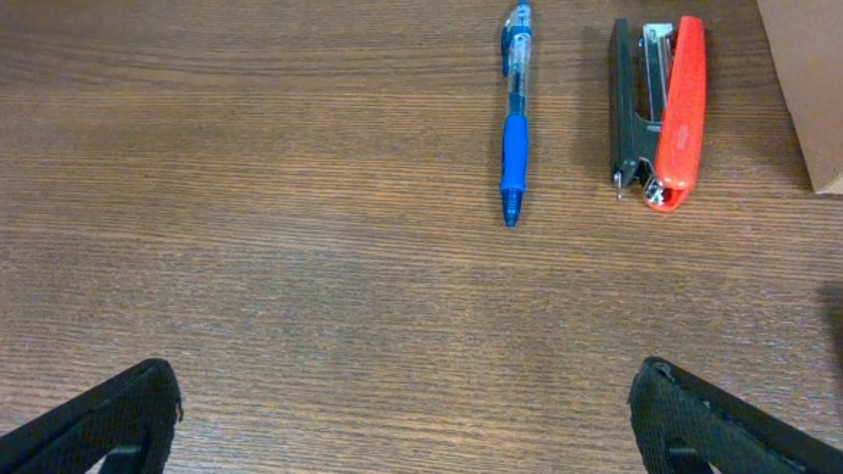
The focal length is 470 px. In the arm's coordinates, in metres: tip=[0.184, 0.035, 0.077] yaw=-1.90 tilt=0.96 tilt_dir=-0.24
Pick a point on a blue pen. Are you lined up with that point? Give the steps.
Blue pen: at (516, 33)
Spot straight below the gripper: (437, 421)
Gap right in the picture: about 0.047 m
Gap up in the picture: about 0.190 m
Picture right, in the arm's axes = (cos(yaw), sin(yaw)) = (cos(-1.90), sin(-1.90)) = (-0.323, -0.946)
Picture up, in the arm's axes = (-sin(yaw), cos(yaw)) = (0.946, -0.323)
Move = gap right * picture right + gap up * picture up = 0.047 * (-0.323, -0.946) + 0.190 * (0.946, -0.323) = (0.165, -0.106) m
New position = tip + move = (0.184, 0.035) + (0.165, -0.106) = (0.349, -0.071) m
Length of the move = sqrt(0.165^2 + (-0.106)^2) = 0.196 m
Lined up (within 0.02 m)? 0.196 >= 0.02, so no
